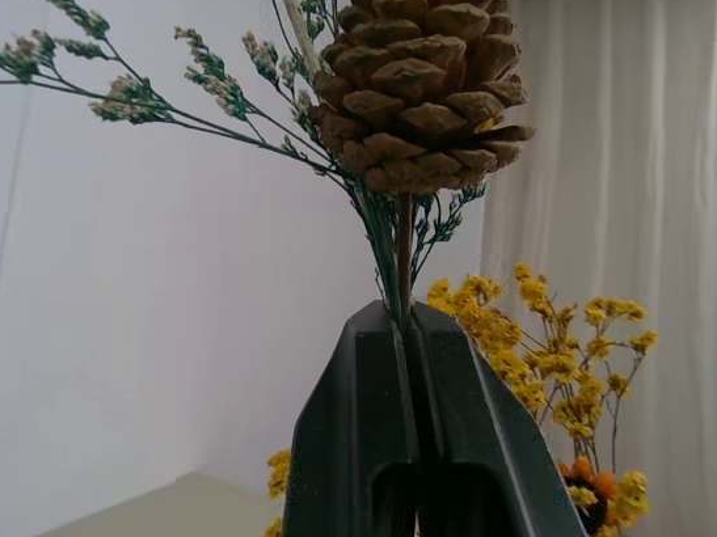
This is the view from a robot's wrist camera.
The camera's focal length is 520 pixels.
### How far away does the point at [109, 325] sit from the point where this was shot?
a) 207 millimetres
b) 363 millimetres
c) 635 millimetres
c

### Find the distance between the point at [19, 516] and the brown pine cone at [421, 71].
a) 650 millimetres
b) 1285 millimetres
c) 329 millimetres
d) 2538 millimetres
a

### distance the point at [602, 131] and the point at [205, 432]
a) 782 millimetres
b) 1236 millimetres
b

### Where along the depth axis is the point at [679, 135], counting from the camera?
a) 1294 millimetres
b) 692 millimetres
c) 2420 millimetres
a

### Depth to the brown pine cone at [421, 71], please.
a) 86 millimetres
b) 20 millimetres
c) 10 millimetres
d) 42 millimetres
a

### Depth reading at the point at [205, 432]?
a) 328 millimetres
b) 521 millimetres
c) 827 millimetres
c

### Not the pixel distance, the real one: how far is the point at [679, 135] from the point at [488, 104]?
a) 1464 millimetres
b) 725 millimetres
a

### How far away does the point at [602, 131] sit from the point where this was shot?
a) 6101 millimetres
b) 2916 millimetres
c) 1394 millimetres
c

